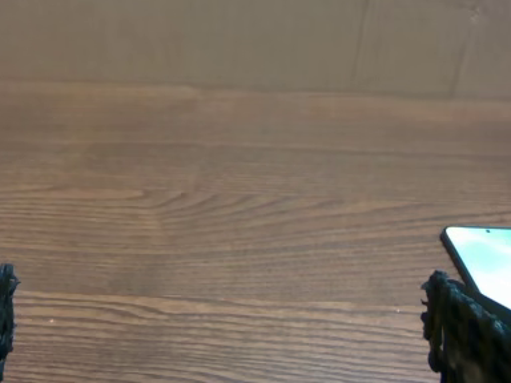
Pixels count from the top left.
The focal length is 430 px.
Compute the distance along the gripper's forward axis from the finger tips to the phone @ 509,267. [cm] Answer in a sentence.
The along-axis distance from the fingertips to the phone @ 509,267 works out to 17.8 centimetres.
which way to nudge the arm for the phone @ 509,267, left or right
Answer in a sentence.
Horizontally, the phone @ 509,267 is offset from the gripper to the right.
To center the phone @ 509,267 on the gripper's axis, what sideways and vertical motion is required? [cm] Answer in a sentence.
To line the gripper up with the phone @ 509,267 in its own frame, it should move 21.4 centimetres right and 15.3 centimetres down.
